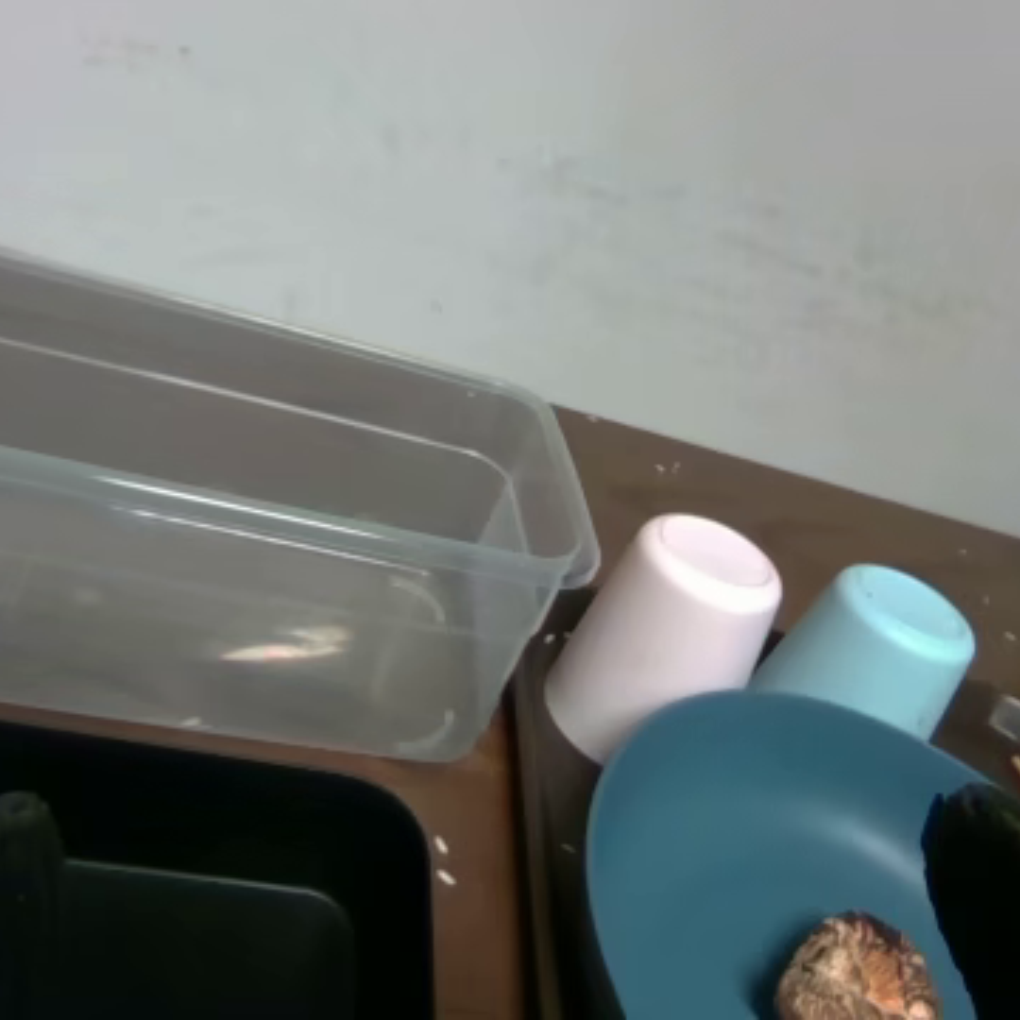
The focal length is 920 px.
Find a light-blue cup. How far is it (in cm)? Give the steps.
Position in the image: (876, 653)
Opposite edges: (801, 622), (964, 670)
Apparent size = sqrt((964 - 801)^2 + (670 - 622)^2) = 170 px
True size: about 6.2 cm
Distance from the camera = focal length * true size / apparent size = 920 * 6.2 / 170 = 33.6 cm
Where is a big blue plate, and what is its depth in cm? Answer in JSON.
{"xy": [769, 791], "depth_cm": 34.2}
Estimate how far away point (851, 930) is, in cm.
28.9
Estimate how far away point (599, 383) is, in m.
0.626
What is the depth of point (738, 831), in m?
0.334
